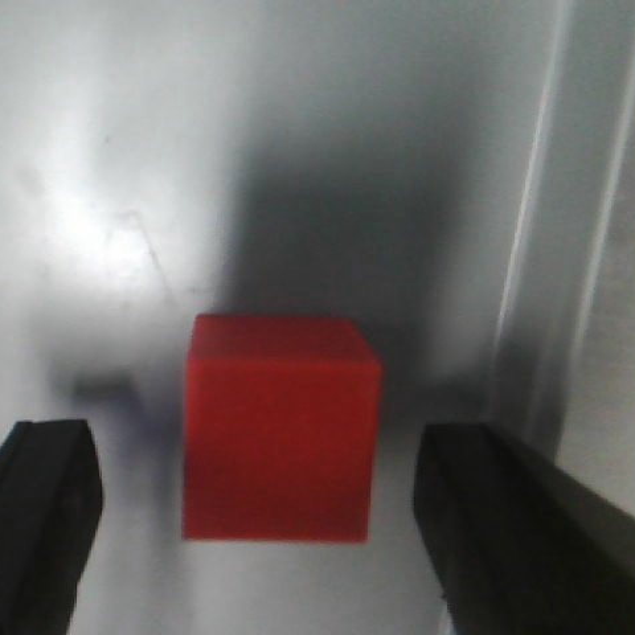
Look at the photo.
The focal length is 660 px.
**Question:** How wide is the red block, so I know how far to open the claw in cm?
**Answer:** approximately 3.4 cm

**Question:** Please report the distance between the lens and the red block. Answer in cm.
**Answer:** approximately 11.7 cm

